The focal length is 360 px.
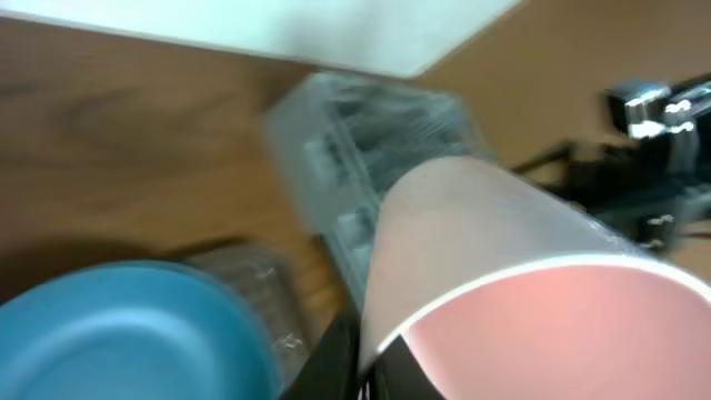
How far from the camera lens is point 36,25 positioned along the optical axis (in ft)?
1.011

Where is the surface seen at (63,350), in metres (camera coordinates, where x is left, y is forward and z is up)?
(0.191, 0.232, -0.097)

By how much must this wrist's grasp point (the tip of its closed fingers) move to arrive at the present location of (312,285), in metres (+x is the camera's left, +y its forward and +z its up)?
(0.052, 0.325, -0.065)

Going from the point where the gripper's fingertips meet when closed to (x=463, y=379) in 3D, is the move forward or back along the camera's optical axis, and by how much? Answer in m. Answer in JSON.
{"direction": "forward", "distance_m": 0.023}

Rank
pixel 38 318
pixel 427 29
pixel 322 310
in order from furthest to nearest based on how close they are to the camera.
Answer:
pixel 427 29, pixel 322 310, pixel 38 318

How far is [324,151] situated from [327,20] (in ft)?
0.739

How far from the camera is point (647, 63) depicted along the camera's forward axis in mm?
695

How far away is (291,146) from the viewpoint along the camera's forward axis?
1.450ft

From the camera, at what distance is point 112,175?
30.5 centimetres

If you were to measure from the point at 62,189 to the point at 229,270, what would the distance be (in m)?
0.147

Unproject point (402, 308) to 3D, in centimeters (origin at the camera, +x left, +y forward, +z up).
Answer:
(-0.8, 6.6, -2.0)

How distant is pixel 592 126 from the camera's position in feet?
2.479

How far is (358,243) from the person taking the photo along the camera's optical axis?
41.4cm

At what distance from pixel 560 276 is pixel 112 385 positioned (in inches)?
11.34

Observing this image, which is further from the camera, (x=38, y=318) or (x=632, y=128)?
(x=632, y=128)

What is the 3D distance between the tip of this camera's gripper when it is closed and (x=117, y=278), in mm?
216

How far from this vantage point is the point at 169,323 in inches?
10.97

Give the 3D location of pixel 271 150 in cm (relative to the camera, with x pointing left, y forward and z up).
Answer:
(10.9, 45.8, 6.3)

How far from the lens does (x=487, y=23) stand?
0.818m

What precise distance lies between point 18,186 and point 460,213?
319mm

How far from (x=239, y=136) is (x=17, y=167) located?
0.679 ft

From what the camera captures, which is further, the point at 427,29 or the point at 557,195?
the point at 427,29

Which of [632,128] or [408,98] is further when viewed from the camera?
[408,98]

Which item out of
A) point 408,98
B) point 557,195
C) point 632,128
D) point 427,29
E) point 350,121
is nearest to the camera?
point 632,128

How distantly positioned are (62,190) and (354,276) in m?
0.282

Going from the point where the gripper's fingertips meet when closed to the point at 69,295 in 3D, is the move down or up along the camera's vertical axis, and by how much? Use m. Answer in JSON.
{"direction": "down", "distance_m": 0.025}

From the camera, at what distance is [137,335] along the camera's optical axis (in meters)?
0.266
